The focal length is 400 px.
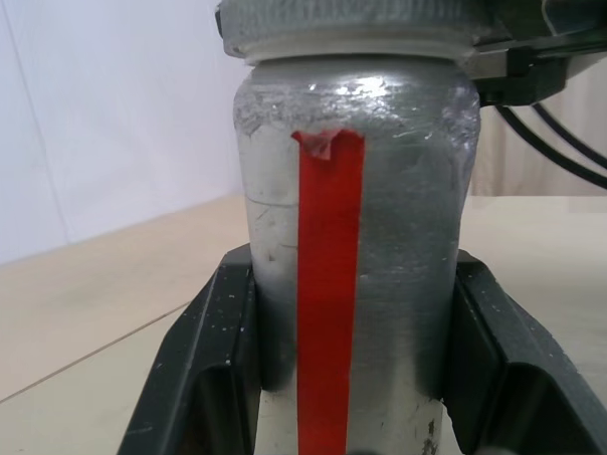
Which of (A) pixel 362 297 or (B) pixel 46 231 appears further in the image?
(B) pixel 46 231

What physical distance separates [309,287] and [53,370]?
28.7 cm

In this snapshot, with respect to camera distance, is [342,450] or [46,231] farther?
[46,231]

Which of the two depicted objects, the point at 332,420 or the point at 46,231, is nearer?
the point at 332,420

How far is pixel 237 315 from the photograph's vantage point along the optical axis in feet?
0.215

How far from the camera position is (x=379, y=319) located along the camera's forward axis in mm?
65

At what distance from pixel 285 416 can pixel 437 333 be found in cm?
3.4

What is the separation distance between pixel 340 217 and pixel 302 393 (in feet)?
0.110

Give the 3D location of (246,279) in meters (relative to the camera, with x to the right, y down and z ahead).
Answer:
(-0.011, 0.010, 0.074)

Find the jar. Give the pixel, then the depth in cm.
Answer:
(384, 250), 6.2 cm

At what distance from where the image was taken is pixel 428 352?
0.071 metres

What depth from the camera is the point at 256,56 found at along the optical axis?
6.6 cm

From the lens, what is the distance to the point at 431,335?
0.070m

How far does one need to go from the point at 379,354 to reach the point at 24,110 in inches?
26.31

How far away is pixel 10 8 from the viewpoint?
53.4 centimetres

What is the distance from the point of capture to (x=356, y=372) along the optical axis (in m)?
0.069

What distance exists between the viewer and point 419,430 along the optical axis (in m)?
0.078

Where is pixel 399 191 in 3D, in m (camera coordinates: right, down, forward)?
(0.015, -0.005, 0.060)
